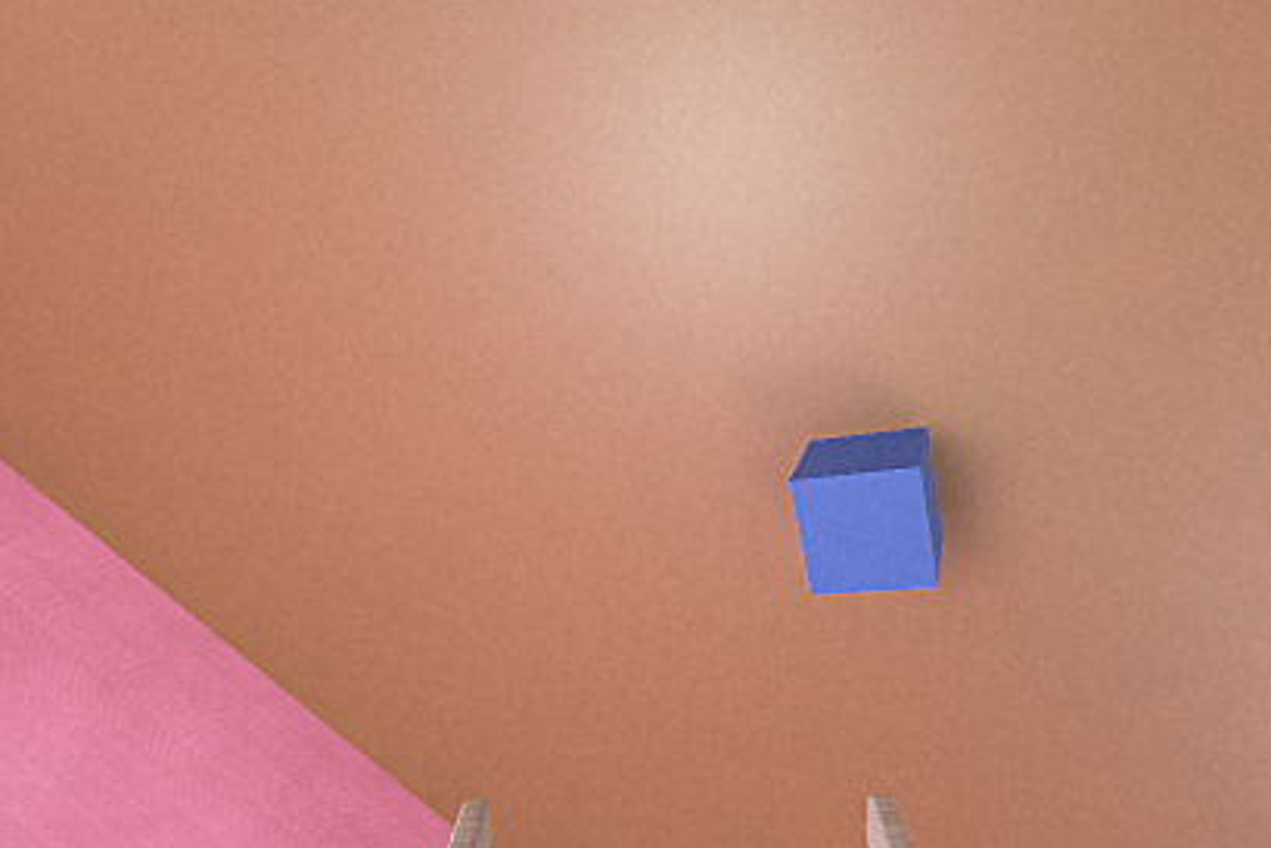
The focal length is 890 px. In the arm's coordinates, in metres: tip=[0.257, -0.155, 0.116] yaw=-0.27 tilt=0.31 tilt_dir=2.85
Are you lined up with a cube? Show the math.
Cube: pixel (868, 514)
Spot straight below the gripper: (817, 496)
Offset right in the image ≈ 0.012 m
Offset up in the image ≈ -0.003 m
Image right, in the arm's axes = (cos(yaw), sin(yaw)) = (cos(-0.27), sin(-0.27)) = (0.964, -0.267)
Image up, in the arm's axes = (-sin(yaw), cos(yaw)) = (0.267, 0.964)
Move = offset right * image right + offset up * image up = 0.012 * (0.964, -0.267) + (-0.003) * (0.267, 0.964) = (0.011, -0.006) m
New position = tip + move = (0.257, -0.155) + (0.011, -0.006) = (0.268, -0.161) m
Distance to move = sqrt(0.011^2 + (-0.006)^2) = 0.013 m
Lined up (within 0.02 m)? 0.013 < 0.02, so yes
